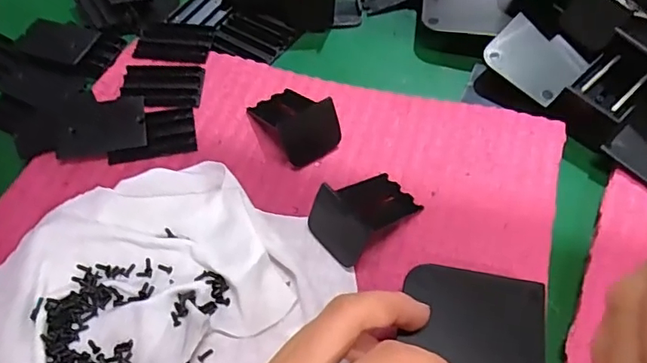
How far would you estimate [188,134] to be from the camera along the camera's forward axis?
0.339 m

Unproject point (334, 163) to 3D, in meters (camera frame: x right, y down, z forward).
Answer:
(0.007, -0.012, 0.329)

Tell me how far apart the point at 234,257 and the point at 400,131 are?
137 millimetres

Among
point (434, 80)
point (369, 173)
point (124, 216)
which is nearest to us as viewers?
point (124, 216)

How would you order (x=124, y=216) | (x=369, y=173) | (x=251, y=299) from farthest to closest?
1. (x=369, y=173)
2. (x=124, y=216)
3. (x=251, y=299)

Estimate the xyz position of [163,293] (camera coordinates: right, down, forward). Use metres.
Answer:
(-0.083, 0.058, 0.274)

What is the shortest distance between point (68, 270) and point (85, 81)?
14.6cm

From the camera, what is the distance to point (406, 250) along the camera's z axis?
0.970 ft

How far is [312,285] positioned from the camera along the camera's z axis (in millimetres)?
276

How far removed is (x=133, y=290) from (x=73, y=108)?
0.460 ft

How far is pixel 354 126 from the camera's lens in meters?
0.345

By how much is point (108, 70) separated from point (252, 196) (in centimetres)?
14.9

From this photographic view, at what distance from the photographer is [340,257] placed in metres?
0.283

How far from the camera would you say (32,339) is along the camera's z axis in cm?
25.7

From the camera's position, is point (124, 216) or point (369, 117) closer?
point (124, 216)

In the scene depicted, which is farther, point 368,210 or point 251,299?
point 368,210

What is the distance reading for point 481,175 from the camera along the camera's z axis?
0.318 m

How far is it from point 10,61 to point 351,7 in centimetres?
25.4

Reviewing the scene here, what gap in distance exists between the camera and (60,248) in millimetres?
282

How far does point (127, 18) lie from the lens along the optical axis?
1.310 feet

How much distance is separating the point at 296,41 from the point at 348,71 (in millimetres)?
49

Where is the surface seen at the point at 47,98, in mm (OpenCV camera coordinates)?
(-184, -55, 351)
